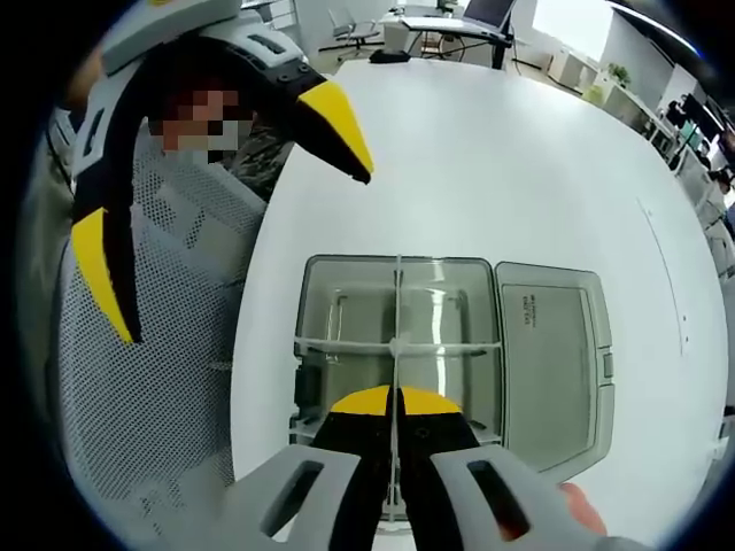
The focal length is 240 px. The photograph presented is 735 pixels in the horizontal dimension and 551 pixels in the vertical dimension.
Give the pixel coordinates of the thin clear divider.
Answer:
(397, 333)

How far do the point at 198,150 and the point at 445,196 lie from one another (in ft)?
0.80

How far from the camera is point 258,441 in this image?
0.14m

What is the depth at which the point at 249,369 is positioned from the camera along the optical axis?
0.540 feet

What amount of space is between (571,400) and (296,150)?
0.40m

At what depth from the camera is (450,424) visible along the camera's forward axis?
0.07 metres

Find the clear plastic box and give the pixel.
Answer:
[345,301]

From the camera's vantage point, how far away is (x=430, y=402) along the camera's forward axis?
3.46 inches

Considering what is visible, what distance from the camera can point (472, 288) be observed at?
15.8cm

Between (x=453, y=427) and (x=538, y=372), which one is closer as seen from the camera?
(x=453, y=427)

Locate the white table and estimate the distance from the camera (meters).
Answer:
[517, 150], 0.258 meters

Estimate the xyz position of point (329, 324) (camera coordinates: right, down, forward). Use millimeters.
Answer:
(-43, 34, 177)

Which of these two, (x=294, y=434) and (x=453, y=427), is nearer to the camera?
(x=453, y=427)

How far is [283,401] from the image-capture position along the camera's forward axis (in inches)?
6.10

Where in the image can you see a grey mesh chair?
(148, 379)

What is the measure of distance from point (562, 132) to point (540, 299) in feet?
1.24

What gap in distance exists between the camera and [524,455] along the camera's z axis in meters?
0.12

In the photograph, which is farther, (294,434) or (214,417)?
(214,417)

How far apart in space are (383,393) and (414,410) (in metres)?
0.02

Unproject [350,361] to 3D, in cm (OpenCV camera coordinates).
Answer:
(-2.5, 5.9, 16.6)

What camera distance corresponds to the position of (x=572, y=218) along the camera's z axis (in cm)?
21.3
